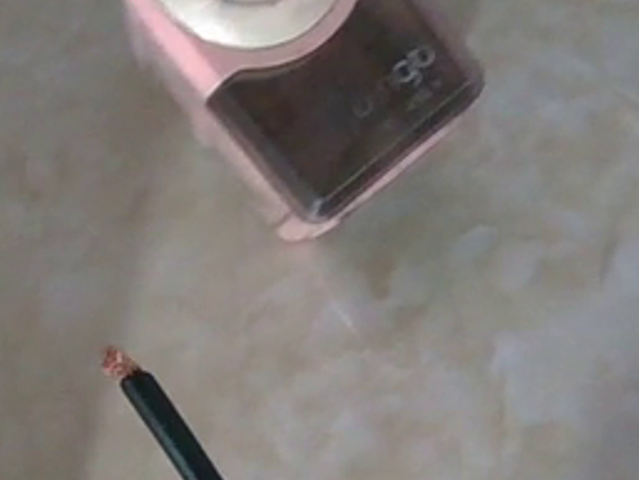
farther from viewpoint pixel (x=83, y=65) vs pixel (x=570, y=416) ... pixel (x=83, y=65)
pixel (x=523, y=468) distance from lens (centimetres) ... 23.5
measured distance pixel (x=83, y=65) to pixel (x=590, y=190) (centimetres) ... 16.6
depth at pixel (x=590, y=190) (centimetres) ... 26.9
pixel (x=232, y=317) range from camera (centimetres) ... 27.2
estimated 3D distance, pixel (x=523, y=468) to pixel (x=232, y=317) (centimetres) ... 9.0
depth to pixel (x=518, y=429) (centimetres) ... 24.1
